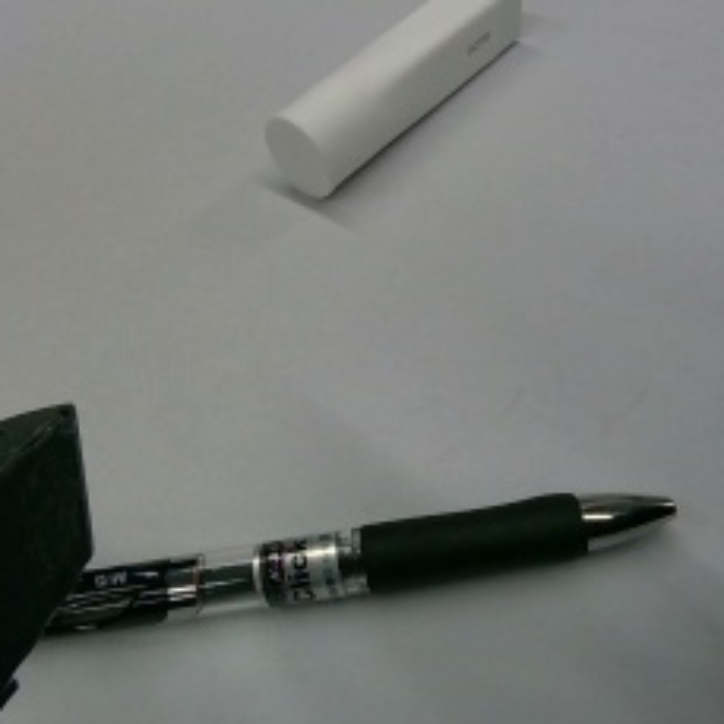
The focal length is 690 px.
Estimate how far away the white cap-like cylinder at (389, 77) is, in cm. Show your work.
True span ~ 2.4 cm
Edge pixels: (366, 48), (422, 117)
Span in the image = sqrt((422 - 366)**2 + (117 - 48)**2) = 89 px
Depth = focal length * true span / span in the image = 690 * 2.4 / 89 = 18.6 cm
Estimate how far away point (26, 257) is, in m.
0.201
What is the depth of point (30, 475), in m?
0.076
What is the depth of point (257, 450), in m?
0.148
